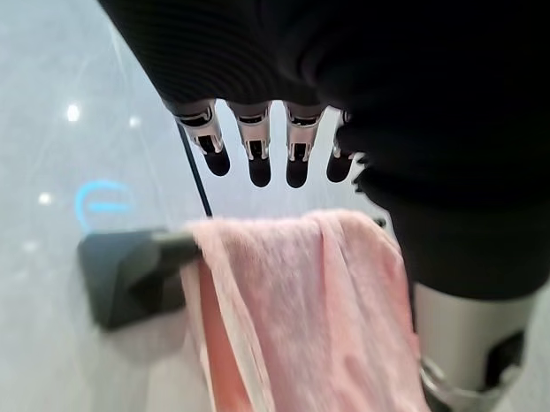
What's farther from the viewpoint: the spot at <394, 388> or the spot at <153, 268>?

spot at <394, 388>

Is it the case that the spot at <58, 156> is closer to the camera than the spot at <126, 92>? Write 1 for yes and 0 for no.

1

I'd like to know the distance between the spot at <153, 268> and the spot at <394, 388>. [mm] Number only.

253

What depth would a depth sensor at the camera report for the spot at <275, 183>? [mm] Number only.

441

How far away does the spot at <173, 389> sit from the point where this was shot? [mm] Number only.

214

Taking depth into account, what's the distance between the spot at <58, 156> and the spot at <261, 64>? [mm] Number only.

252

What is the distance between the camera and the spot at <261, 64>? [mm] Number only.

75

What distance separates the spot at <173, 389> from the spot at <275, 183>? [mm] Number only.

302

